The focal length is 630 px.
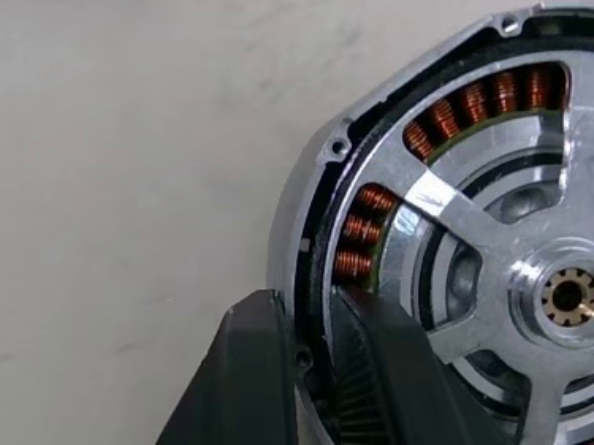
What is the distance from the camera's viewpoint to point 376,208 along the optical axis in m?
0.103

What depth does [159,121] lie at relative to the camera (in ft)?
0.419

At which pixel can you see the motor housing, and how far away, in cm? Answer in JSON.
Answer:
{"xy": [555, 65], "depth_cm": 10.5}

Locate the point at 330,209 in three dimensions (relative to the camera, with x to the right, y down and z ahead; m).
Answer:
(0.005, -0.002, 0.103)

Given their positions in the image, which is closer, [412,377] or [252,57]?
[412,377]

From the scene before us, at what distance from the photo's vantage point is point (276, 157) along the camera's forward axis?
0.440ft

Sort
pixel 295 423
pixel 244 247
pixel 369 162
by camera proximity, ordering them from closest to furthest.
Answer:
pixel 295 423, pixel 369 162, pixel 244 247

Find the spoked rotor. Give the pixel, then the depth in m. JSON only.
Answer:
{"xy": [567, 295], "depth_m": 0.101}

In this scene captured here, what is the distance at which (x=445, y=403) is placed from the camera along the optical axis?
0.225 ft

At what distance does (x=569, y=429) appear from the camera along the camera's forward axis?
104 mm

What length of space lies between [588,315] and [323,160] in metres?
0.047

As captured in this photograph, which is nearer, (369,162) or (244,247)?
(369,162)

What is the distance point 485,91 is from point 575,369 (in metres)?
0.046

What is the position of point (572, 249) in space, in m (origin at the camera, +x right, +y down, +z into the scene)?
(0.042, 0.004, 0.099)

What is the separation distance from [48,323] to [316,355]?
0.051 metres

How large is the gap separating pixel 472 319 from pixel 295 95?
6.4 cm

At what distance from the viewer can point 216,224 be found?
0.415ft

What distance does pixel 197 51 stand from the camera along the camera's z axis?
0.133 m

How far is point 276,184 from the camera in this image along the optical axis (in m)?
0.133
